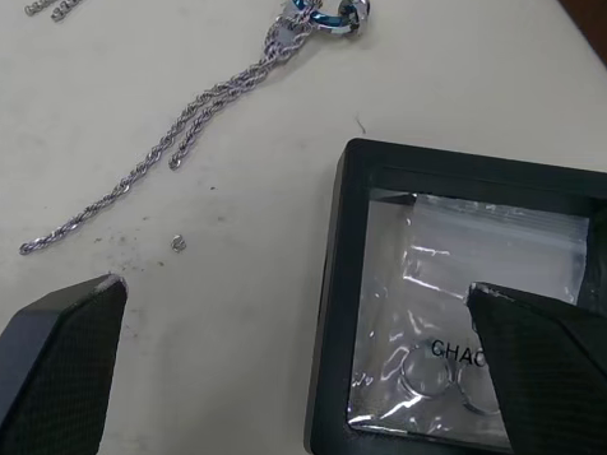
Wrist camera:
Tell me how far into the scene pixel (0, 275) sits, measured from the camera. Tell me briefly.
Around 4.3 in.
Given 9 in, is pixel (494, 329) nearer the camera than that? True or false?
True
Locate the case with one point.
(427, 295)
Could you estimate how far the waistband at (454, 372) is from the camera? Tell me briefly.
The camera can't see the waistband from here.
